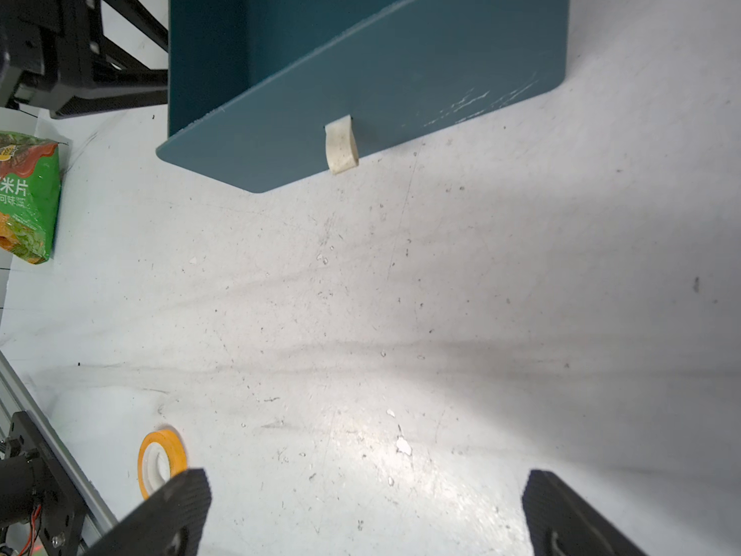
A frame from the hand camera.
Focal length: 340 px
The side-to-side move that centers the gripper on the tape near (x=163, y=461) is 162 mm left.
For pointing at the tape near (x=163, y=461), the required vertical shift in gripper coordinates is down.
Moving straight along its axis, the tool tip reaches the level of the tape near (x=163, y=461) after 120 mm.
